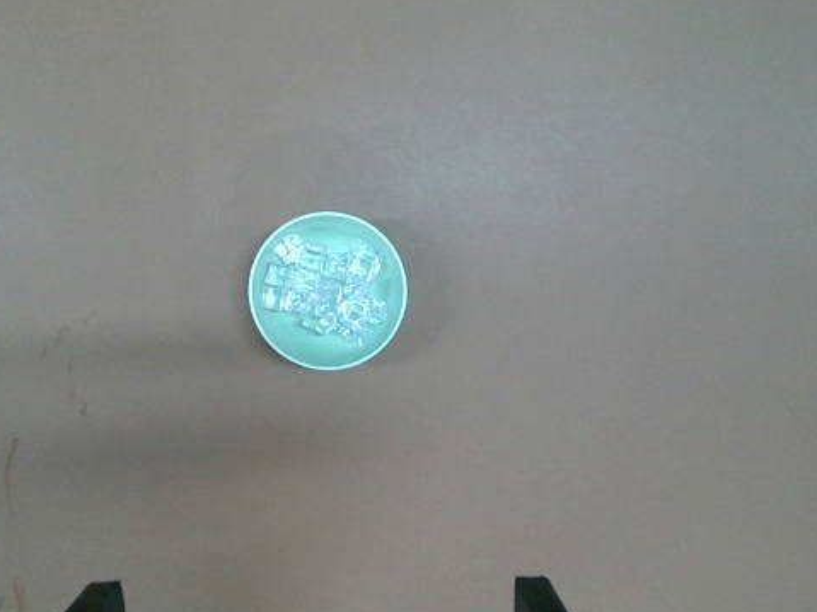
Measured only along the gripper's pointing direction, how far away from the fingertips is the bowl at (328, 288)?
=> 43.8cm from the fingertips.
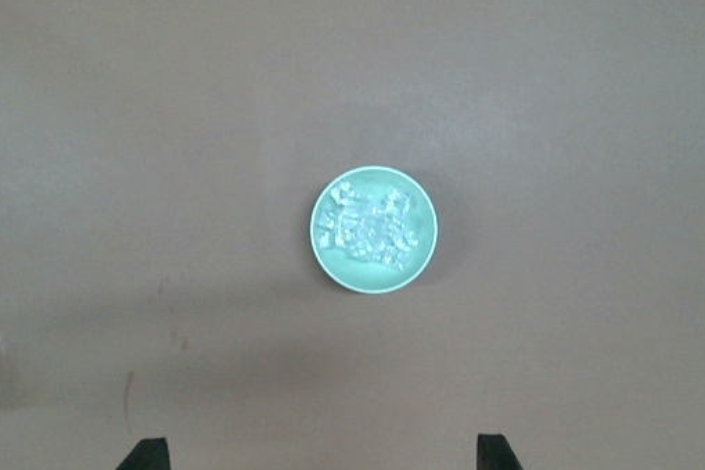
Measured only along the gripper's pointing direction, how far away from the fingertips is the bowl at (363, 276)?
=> 43.5cm from the fingertips.
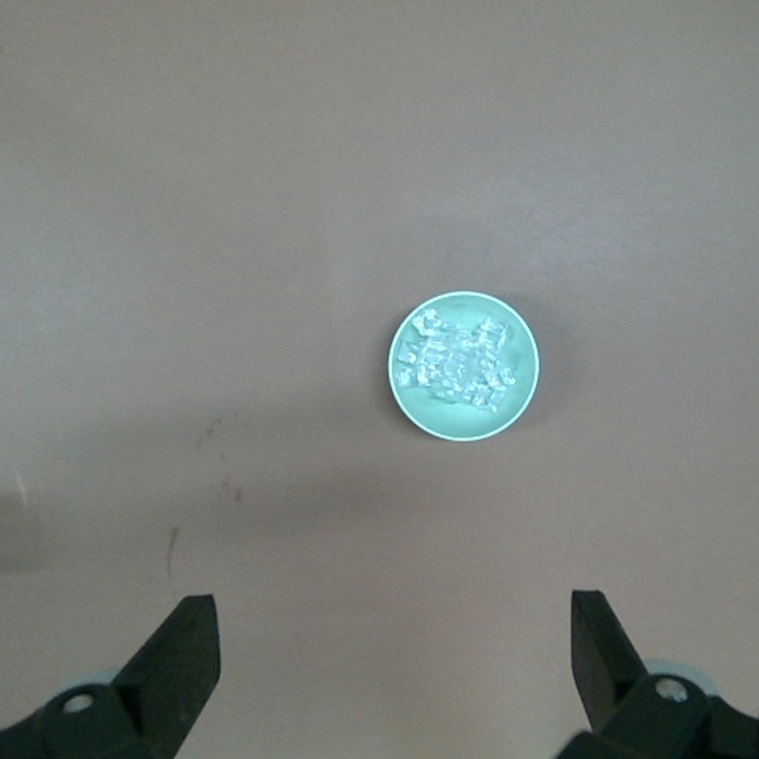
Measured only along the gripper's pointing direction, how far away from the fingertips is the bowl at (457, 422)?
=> 41.4cm from the fingertips.
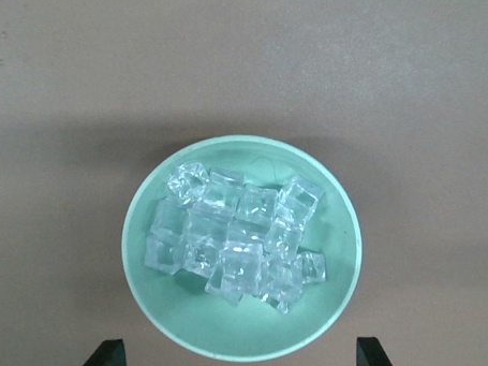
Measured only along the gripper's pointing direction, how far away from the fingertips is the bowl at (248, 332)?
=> 10.0cm from the fingertips.
